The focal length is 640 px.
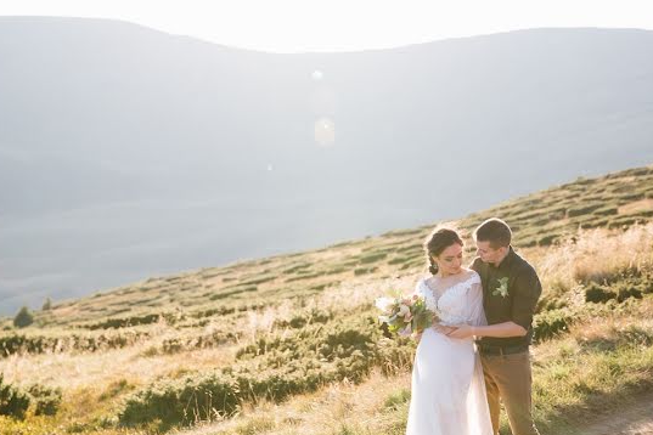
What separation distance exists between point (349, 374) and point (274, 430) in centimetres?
374

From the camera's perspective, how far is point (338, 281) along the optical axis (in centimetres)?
3768

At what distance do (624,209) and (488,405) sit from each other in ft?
114

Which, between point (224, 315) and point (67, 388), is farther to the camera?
point (224, 315)

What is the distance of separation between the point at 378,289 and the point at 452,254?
1438 centimetres

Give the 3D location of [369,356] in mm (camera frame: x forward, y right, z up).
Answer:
(13081, 877, -2830)

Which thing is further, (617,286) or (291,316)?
(291,316)

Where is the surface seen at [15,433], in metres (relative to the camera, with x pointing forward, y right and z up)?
(11.41, -5.34, -3.72)

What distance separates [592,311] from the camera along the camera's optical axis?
12855mm

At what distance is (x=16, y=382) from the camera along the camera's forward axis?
48.9 ft

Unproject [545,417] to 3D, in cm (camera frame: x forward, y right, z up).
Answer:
(813, 280, -255)

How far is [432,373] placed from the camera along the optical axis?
5.82m

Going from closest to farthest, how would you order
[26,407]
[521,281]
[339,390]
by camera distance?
[521,281]
[339,390]
[26,407]

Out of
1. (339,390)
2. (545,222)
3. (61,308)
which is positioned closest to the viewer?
(339,390)

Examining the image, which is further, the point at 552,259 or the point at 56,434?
the point at 552,259

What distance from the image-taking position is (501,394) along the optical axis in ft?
19.8

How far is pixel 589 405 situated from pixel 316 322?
9.99 meters

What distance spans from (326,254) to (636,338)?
4615 centimetres

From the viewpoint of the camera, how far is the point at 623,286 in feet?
47.6

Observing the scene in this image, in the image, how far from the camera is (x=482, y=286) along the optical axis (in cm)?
599

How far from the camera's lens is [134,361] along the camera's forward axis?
1758 cm

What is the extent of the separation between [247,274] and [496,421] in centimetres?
5124

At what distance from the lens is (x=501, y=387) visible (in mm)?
5959
